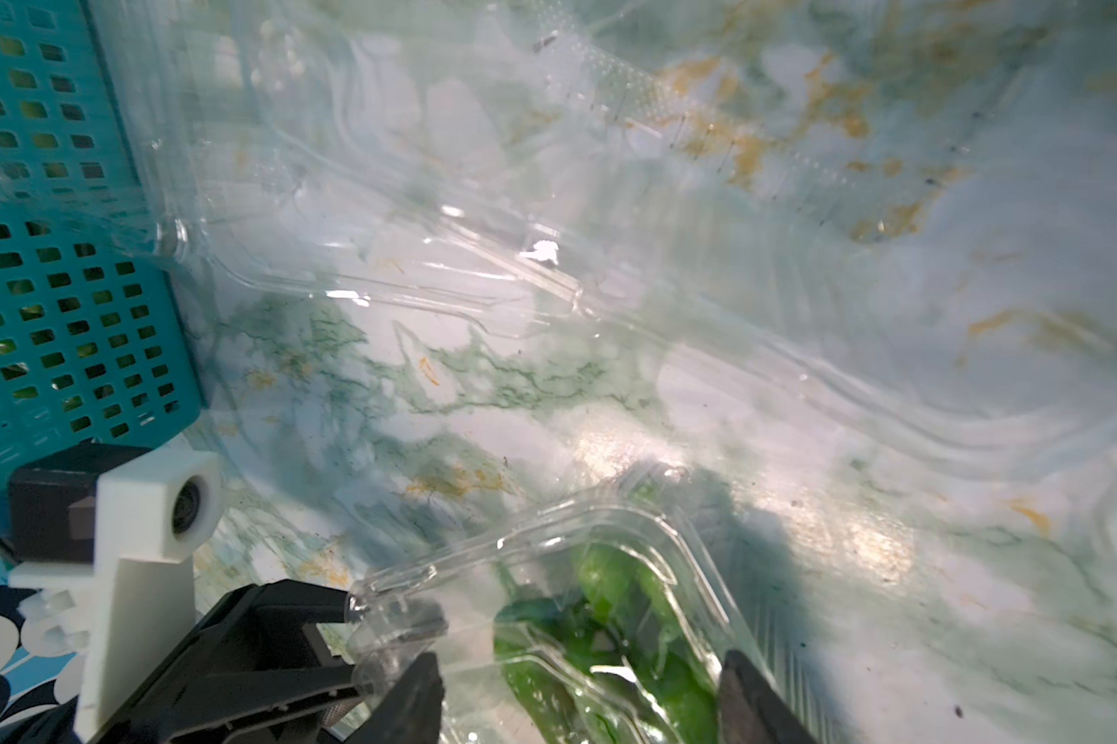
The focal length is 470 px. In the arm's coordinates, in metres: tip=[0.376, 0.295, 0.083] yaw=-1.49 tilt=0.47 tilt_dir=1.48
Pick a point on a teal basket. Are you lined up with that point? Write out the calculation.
Teal basket: pixel (24, 331)
Spot straight below the gripper: (663, 501)
Offset right in the image ~ -0.274 m
Offset up in the image ~ 0.035 m
Image right, in the arm's axes = (cos(yaw), sin(yaw)) = (cos(-1.49), sin(-1.49)) = (0.081, -0.997)
Image up, in the arm's axes = (-sin(yaw), cos(yaw)) = (0.997, 0.081)
Move = offset right * image right + offset up * image up = -0.274 * (0.081, -0.997) + 0.035 * (0.997, 0.081) = (0.013, 0.276) m
Goal = tip + move = (0.376, 0.295) + (0.013, 0.276) = (0.389, 0.571) m
Length of the move = sqrt(0.013**2 + 0.276**2) = 0.276 m
Lined up (within 0.02 m)? 0.276 >= 0.02, so no
